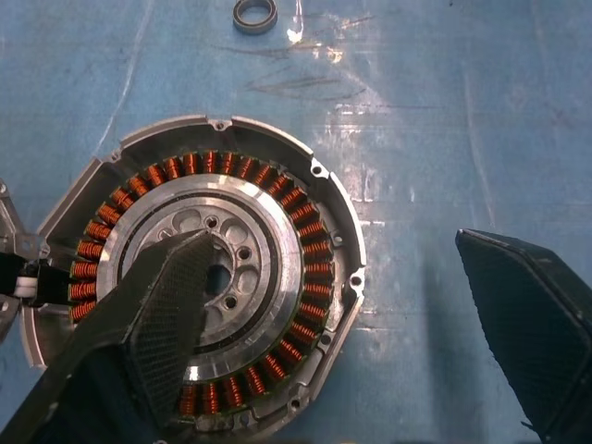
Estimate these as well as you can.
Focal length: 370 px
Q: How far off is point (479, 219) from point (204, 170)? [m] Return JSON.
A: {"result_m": 0.098}
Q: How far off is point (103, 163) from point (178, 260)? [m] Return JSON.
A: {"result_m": 0.058}
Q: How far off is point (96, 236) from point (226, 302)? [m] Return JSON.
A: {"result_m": 0.045}
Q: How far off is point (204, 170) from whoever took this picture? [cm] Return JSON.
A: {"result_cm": 11.7}
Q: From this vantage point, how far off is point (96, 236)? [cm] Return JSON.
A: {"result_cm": 11.0}
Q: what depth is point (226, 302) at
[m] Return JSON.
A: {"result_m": 0.104}
